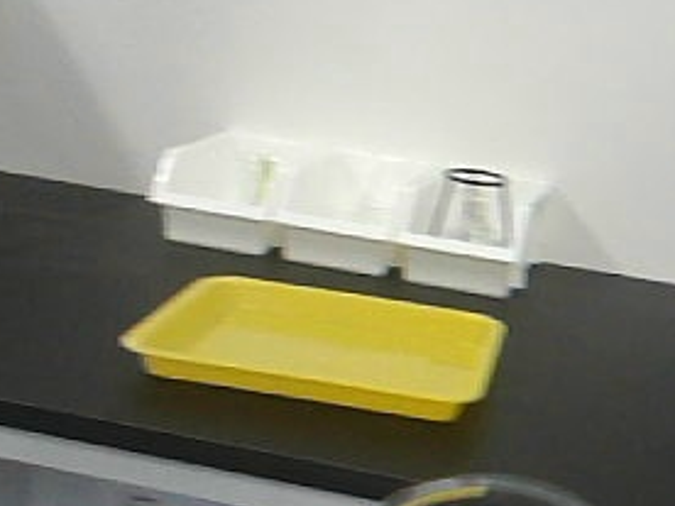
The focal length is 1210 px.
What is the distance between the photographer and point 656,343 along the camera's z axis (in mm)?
1325

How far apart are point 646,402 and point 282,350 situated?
0.363 metres

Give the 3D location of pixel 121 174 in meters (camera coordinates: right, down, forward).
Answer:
(-0.307, -0.111, 1.786)

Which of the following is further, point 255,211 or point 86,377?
point 255,211

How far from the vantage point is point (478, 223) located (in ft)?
4.956

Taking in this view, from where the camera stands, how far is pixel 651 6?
4.947 ft

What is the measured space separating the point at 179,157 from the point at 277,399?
1.845 ft

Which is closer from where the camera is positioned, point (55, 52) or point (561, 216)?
point (561, 216)

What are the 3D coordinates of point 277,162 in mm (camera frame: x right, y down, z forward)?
(-75, -115, 1563)

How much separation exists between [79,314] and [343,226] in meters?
0.347

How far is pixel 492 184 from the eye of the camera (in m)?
1.485

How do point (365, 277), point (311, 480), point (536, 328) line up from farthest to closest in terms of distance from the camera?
1. point (365, 277)
2. point (536, 328)
3. point (311, 480)

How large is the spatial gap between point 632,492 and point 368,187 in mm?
793

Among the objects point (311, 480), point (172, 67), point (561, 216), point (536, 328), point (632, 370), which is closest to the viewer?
point (311, 480)

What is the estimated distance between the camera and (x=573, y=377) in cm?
119.4

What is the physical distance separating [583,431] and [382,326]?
0.283m

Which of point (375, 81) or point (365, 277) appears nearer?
point (365, 277)

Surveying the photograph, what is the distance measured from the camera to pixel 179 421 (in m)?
1.019

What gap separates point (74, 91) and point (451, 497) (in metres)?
1.726

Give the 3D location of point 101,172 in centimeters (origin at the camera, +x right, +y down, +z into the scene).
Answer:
(-33.6, -11.5, 179.4)

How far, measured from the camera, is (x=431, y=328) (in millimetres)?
1264

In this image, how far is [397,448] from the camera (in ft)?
3.272

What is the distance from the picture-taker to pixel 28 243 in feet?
4.910
